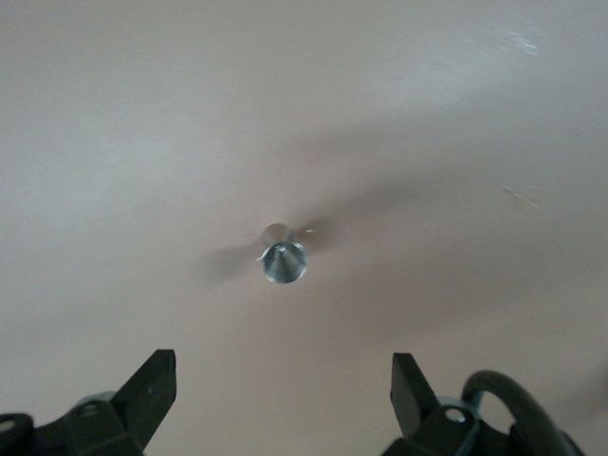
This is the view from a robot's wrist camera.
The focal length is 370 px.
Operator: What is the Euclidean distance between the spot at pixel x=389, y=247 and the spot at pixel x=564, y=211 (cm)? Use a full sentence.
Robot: Measured in 3D, the distance from the spot at pixel x=389, y=247 to the spot at pixel x=564, y=211 is 28.2 cm.
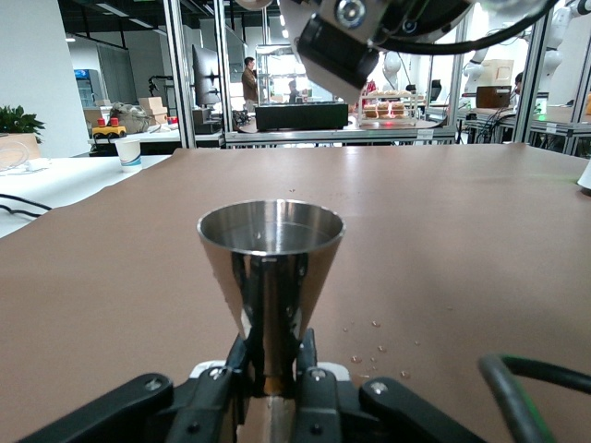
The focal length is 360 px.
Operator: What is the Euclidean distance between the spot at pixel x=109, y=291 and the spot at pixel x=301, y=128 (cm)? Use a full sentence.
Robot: Measured in 3D, the distance from the spot at pixel x=109, y=291 to the spot at pixel x=301, y=128 is 164.6 cm.
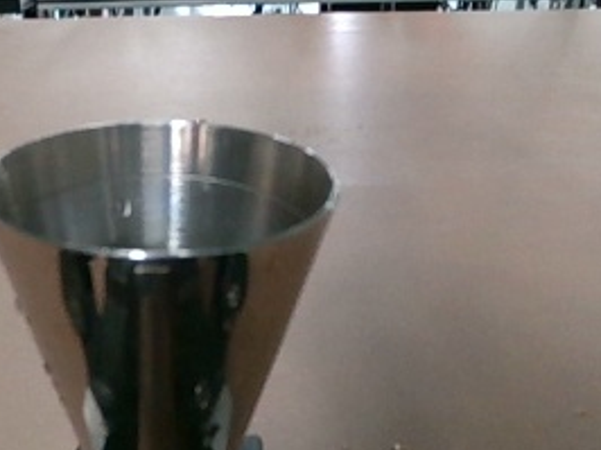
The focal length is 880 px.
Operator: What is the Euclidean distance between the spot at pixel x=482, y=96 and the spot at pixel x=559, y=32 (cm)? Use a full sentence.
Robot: Measured in 3D, the distance from the spot at pixel x=482, y=96 to the spot at pixel x=559, y=32 is 36.7 cm.
